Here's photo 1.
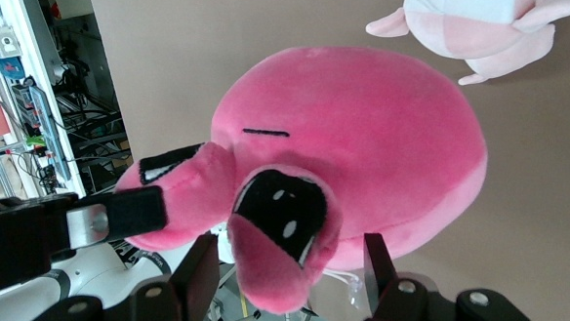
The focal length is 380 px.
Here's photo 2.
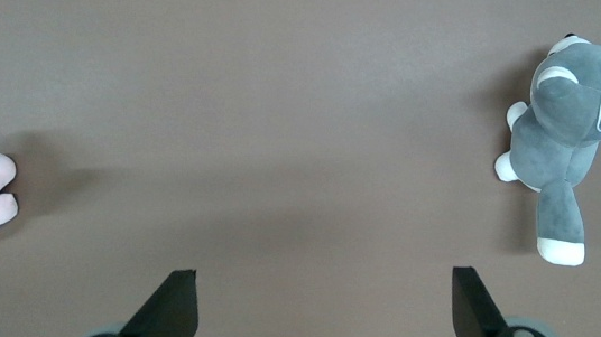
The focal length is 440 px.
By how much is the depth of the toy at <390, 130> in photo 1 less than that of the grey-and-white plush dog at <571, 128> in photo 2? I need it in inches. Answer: 11.5
